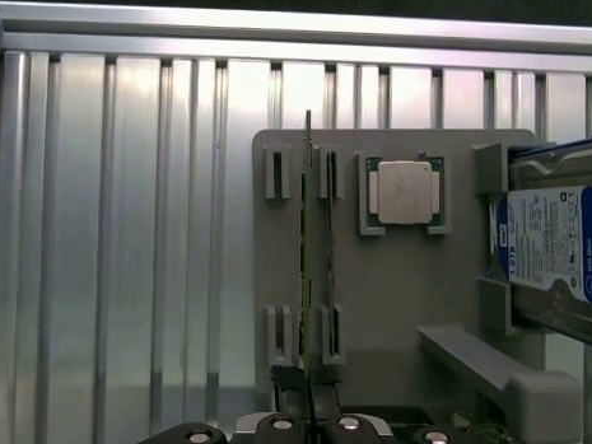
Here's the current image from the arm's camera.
[request] Is the gap between the camera and the spot at pixel column 559, row 106 smaller than 260 mm? Yes or no?
[reply] No
[request] Is the gap between the camera and the spot at pixel column 180, row 116 smaller than 200 mm? Yes or no?
[reply] No
[request] Is the gap between the camera and the spot at pixel column 41, row 225 smaller than 100 mm? Yes or no?
[reply] No
[request] Is the gap between the camera and the spot at pixel column 36, row 104 smaller than 600 mm? Yes or no?
[reply] Yes
[request] Is the gap between the camera and the spot at pixel column 526, row 202 smaller than 200 mm? Yes or no?
[reply] No
[request] Is the gap between the camera and the spot at pixel column 494, row 421 smaller than 200 mm? Yes or no?
[reply] No
